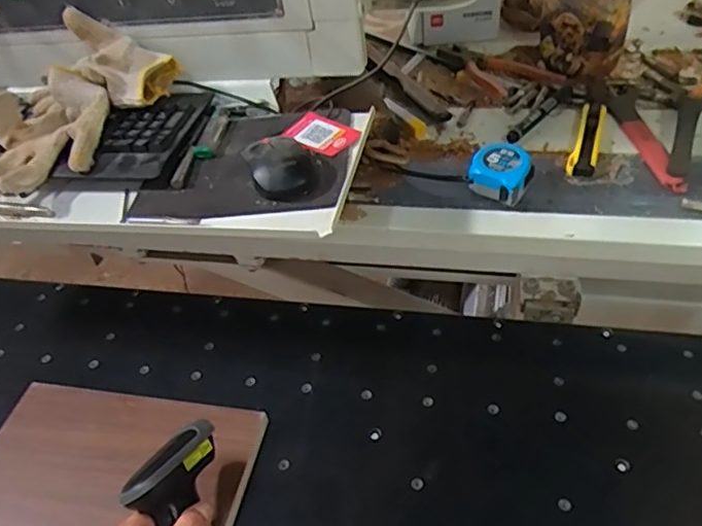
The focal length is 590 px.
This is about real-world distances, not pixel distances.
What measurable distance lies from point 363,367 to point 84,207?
0.364m

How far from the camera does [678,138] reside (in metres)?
0.703

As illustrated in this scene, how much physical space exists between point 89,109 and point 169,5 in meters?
0.155

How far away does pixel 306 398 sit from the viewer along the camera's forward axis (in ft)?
2.257

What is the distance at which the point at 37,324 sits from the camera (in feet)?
2.784

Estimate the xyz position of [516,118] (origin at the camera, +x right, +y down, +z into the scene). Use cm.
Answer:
(22.1, -19.2, 79.5)

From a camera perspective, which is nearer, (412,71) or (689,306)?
(412,71)

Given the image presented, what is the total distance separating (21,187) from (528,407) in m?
0.596

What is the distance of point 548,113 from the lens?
789 millimetres

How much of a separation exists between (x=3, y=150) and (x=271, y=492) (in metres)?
0.498

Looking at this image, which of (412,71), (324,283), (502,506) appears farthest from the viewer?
(324,283)

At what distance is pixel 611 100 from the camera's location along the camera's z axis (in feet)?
2.614

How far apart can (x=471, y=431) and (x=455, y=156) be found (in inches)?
13.38

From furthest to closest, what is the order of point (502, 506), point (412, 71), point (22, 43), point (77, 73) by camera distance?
point (412, 71)
point (22, 43)
point (77, 73)
point (502, 506)

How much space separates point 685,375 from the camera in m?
0.658

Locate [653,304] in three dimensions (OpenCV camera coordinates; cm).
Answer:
(53.8, 7.3, 105.3)

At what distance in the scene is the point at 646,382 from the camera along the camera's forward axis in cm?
65.7

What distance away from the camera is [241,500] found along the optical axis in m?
0.598

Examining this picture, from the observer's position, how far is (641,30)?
932 millimetres

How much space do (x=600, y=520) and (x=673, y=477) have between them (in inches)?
3.57

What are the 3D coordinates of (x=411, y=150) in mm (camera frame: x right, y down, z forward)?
(79, -146, 778)

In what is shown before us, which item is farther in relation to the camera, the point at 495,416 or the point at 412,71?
the point at 412,71
